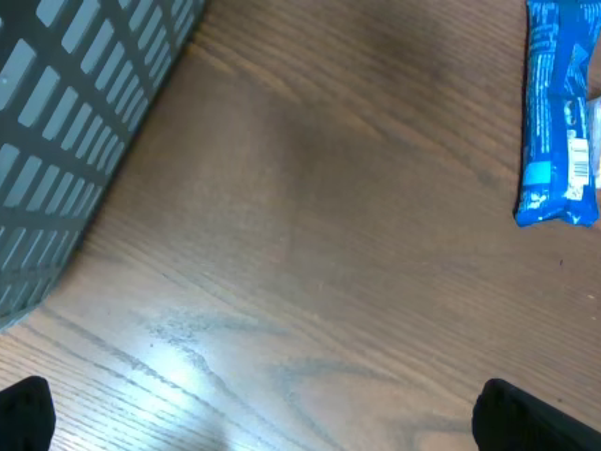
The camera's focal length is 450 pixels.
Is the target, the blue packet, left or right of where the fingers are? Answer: right
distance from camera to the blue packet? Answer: approx. 35.7 centimetres
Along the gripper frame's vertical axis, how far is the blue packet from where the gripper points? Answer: 8.0 centimetres up
